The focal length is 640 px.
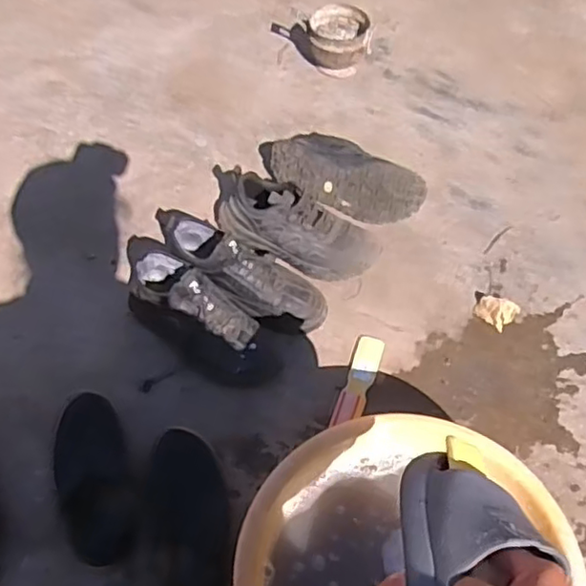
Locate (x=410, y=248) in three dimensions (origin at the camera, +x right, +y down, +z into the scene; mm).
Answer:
(226, -81, 1221)

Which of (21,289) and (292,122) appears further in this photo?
(292,122)

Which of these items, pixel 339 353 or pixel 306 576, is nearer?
pixel 306 576

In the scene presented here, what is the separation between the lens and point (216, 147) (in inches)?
54.25

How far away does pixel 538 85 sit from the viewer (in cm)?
156.7

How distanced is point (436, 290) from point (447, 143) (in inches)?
16.36

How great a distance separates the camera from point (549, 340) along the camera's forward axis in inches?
43.07

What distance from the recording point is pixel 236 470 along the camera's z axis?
936mm

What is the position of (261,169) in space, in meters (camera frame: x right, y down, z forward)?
(-0.063, -0.248, 1.355)

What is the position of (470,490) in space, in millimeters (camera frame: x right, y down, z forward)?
(138, 153, 473)

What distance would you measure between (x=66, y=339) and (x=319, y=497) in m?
0.519

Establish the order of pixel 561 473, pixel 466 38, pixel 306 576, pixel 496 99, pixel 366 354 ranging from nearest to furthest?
pixel 306 576 < pixel 561 473 < pixel 366 354 < pixel 496 99 < pixel 466 38

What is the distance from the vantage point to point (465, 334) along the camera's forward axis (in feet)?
3.596

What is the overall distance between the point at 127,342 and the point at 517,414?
0.646 metres

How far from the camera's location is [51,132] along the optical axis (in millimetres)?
1390

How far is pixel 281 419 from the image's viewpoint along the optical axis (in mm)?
996

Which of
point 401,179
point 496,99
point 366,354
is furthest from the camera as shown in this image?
point 496,99

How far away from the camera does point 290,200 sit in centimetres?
113.5

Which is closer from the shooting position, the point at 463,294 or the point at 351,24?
the point at 463,294

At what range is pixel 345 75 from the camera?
155.8 cm

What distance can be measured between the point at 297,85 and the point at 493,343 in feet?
2.592

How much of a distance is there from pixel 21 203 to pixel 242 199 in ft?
1.449

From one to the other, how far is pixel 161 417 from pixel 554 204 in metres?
0.881
